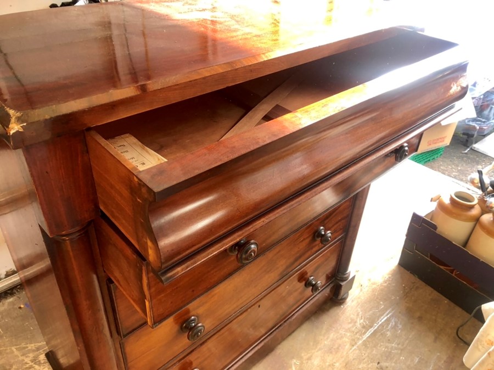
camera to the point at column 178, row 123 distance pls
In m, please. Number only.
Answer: 1.71
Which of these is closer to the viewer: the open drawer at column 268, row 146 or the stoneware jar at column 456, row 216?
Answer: open drawer
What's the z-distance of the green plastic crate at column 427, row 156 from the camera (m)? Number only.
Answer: 3.36
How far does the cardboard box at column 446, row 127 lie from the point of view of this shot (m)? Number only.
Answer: 3.07
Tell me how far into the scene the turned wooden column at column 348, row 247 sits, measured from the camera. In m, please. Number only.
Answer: 2.25
